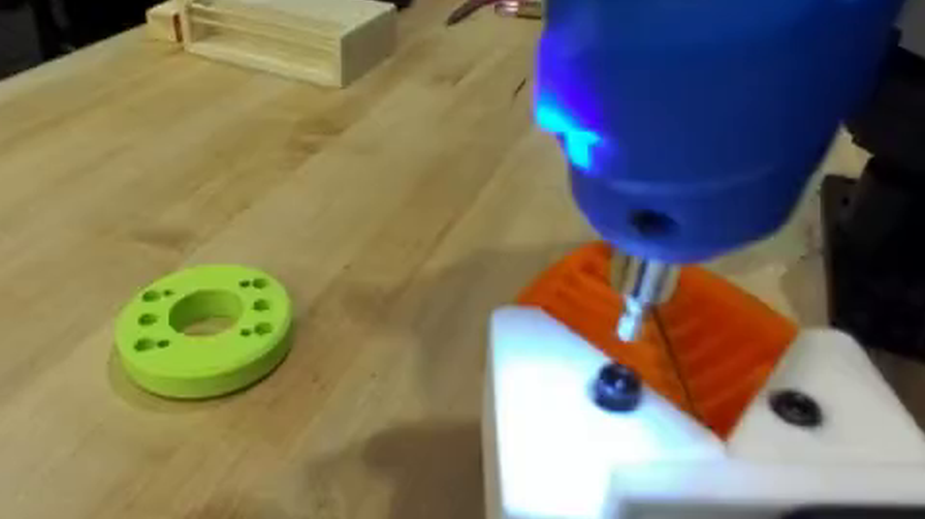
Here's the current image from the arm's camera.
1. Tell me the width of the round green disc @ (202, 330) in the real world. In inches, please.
around 3.4 in
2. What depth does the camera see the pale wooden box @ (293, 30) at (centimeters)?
around 67.2 cm
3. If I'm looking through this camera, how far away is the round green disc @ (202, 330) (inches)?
around 15.2 in
